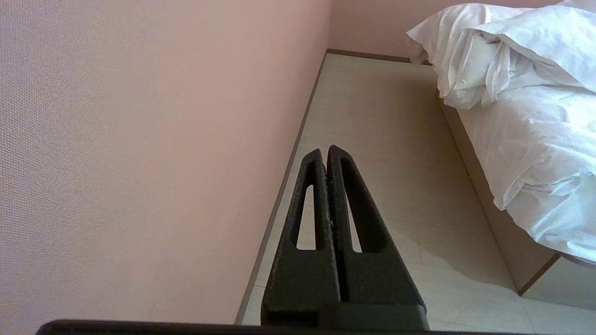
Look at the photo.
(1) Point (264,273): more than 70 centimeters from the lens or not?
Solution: Yes
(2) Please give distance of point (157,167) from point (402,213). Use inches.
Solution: I get 43.5 inches.
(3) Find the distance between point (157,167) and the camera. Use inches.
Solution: 14.3 inches or so.
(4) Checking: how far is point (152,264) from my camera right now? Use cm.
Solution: Somewhere near 39.0 centimeters.
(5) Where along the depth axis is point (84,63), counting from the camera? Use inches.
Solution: About 9.3 inches from the camera.
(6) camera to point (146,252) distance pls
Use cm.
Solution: I'd estimate 37.3 centimeters.
